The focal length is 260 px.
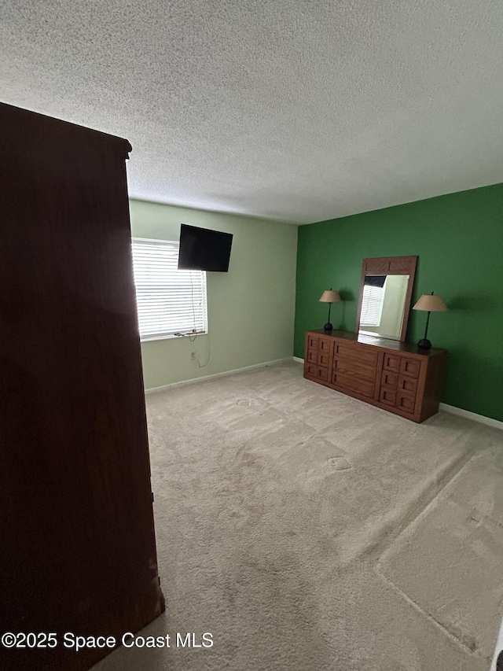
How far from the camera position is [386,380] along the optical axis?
301 cm

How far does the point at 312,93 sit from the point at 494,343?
2.91 m

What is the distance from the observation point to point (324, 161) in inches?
81.0

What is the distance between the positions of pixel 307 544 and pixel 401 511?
69 centimetres

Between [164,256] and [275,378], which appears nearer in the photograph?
[164,256]

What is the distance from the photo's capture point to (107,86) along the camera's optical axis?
4.17 feet

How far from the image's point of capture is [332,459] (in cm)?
219

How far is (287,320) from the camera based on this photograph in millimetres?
4805

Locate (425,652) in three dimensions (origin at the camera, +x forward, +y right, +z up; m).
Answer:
(1.05, 0.71, -1.29)

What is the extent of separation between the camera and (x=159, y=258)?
3385mm

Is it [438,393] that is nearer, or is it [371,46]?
[371,46]

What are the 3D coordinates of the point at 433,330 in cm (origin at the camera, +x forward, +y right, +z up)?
(306, 217, 6)

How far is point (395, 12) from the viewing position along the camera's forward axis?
0.91 m

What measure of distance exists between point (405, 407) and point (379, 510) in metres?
1.50

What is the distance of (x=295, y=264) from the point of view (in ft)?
15.4

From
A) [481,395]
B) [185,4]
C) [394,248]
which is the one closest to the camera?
[185,4]

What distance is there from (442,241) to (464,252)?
271mm

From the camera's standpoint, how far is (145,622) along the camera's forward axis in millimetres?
1128

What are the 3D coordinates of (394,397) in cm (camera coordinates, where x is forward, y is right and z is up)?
(295, 164, -71)

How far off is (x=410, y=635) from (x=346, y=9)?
2451 mm

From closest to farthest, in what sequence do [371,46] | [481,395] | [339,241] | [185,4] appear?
[185,4] < [371,46] < [481,395] < [339,241]

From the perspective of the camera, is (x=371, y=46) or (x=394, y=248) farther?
(x=394, y=248)

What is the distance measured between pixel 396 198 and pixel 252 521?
352 cm
